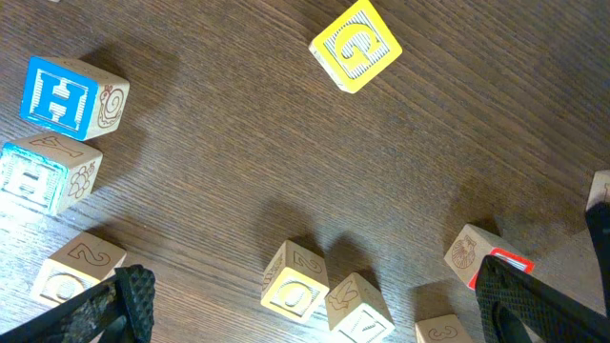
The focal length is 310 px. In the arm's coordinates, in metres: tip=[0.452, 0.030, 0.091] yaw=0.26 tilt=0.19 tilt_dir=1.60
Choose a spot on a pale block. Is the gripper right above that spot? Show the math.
Pale block: pixel (83, 262)
Spot straight below the gripper: (297, 183)
Gap right in the picture ≈ -0.121 m
Gap up in the picture ≈ -0.039 m
Picture right, in the arm's axes = (cos(yaw), sin(yaw)) = (cos(0.26), sin(0.26)) = (0.966, 0.257)
Picture up, in the arm's axes = (-sin(yaw), cos(yaw)) = (-0.257, 0.966)
Move = gap right × picture right + gap up × picture up = -0.121 × (0.966, 0.257) + (-0.039) × (-0.257, 0.966) = (-0.107, -0.069) m
Target = tip + move = (0.452, 0.030) + (-0.107, -0.069) = (0.345, -0.039) m
Distance to move = √((-0.107)² + (-0.069)²) = 0.127 m
Lined up (within 0.02 m)? 0.127 ≥ 0.02, so no
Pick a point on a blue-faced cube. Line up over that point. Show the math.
Blue-faced cube: pixel (50, 165)
Spot straight below the gripper: (297, 183)
Gap right in the picture ≈ -0.121 m
Gap up in the picture ≈ 0.020 m
Picture right, in the arm's axes = (cos(yaw), sin(yaw)) = (cos(0.26), sin(0.26)) = (0.966, 0.257)
Picture up, in the arm's axes = (-sin(yaw), cos(yaw)) = (-0.257, 0.966)
Move = gap right × picture right + gap up × picture up = -0.121 × (0.966, 0.257) + 0.020 × (-0.257, 0.966) = (-0.122, -0.012) m
Target = tip + move = (0.452, 0.030) + (-0.122, -0.012) = (0.330, 0.018) m
Distance to move = √((-0.122)² + (-0.012)²) = 0.123 m
Lined up already (within 0.02 m)? 0.123 ≥ 0.02, so no
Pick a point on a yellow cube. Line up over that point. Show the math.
Yellow cube: pixel (355, 48)
Spot straight below the gripper: (297, 183)
Gap right in the picture ≈ 0.025 m
Gap up in the picture ≈ 0.075 m
Picture right, in the arm's axes = (cos(yaw), sin(yaw)) = (cos(0.26), sin(0.26)) = (0.966, 0.257)
Picture up, in the arm's axes = (-sin(yaw), cos(yaw)) = (-0.257, 0.966)
Move = gap right × picture right + gap up × picture up = 0.025 × (0.966, 0.257) + 0.075 × (-0.257, 0.966) = (0.005, 0.079) m
Target = tip + move = (0.452, 0.030) + (0.005, 0.079) = (0.457, 0.109) m
Distance to move = √(0.005² + 0.079²) = 0.079 m
Lined up already (within 0.02 m)? 0.079 ≥ 0.02, so no
